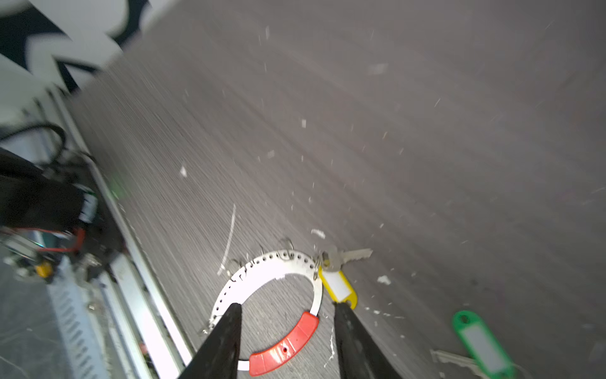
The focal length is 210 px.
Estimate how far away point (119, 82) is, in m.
0.390
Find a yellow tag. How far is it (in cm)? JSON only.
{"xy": [341, 292], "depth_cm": 21.0}
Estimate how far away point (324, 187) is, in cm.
24.6
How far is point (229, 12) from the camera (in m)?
0.379
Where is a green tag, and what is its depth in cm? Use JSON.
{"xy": [484, 349], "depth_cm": 17.3}
